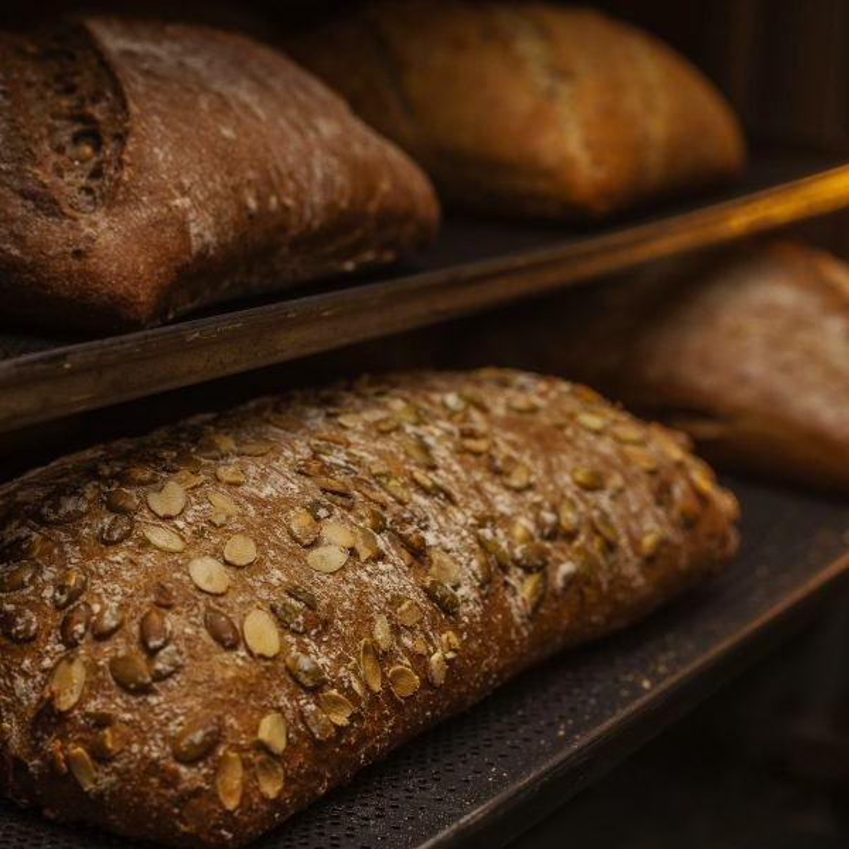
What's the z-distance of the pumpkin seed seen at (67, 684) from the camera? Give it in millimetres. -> 459 millimetres
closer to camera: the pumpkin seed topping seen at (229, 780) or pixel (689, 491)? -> the pumpkin seed topping seen at (229, 780)
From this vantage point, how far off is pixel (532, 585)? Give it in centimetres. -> 54.1 centimetres
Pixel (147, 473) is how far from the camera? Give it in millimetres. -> 499 millimetres
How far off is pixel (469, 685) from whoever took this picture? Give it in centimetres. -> 52.2 centimetres
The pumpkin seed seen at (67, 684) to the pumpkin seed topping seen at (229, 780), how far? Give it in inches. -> 1.6 inches
